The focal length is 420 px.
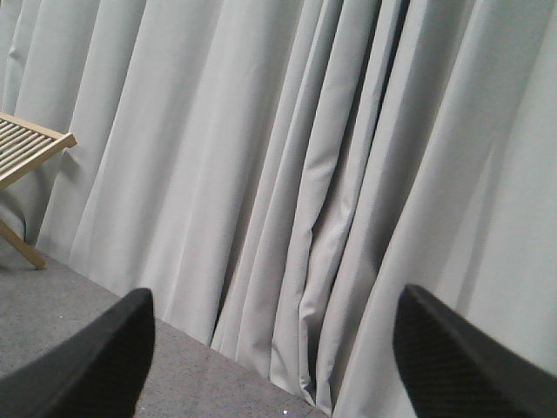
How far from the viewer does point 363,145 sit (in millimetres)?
603

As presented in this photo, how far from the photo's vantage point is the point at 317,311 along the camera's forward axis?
61.8 centimetres

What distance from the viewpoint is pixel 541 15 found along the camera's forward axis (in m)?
0.56

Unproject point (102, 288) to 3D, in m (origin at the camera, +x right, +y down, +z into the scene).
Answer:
(-0.351, 0.174, 0.841)

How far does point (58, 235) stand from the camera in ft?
2.98

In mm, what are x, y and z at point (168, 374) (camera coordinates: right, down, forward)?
(-163, 252, 620)

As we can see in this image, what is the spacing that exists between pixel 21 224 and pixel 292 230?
67.7 centimetres

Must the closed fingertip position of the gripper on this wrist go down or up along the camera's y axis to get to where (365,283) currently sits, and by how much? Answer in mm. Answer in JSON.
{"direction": "down", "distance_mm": 87}

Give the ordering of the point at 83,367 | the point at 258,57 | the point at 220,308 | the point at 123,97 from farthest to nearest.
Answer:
the point at 123,97, the point at 220,308, the point at 258,57, the point at 83,367

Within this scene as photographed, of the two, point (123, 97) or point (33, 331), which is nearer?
point (33, 331)

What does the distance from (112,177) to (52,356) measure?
0.81m

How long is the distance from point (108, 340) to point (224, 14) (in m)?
0.78

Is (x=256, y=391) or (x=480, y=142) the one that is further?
(x=256, y=391)

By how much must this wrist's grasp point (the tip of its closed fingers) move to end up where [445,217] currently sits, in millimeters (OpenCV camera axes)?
(221, -8, 464)

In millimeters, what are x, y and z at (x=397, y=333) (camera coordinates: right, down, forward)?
(31, 36, 116)

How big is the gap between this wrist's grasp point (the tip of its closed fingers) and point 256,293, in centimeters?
56.8

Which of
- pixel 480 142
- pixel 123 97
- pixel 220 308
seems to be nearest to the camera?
pixel 480 142

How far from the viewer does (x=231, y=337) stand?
70.6 cm

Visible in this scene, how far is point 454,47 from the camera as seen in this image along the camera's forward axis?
0.59 m

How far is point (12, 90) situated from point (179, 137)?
496mm

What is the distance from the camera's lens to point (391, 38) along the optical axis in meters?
0.59

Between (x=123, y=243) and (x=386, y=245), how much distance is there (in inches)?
19.91

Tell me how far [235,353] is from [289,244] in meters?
0.20

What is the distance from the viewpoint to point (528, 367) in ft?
0.25

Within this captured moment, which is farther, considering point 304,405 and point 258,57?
point 258,57

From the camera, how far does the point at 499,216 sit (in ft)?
1.89

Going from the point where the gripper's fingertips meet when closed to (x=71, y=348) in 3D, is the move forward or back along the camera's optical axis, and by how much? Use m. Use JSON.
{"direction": "back", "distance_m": 0.036}
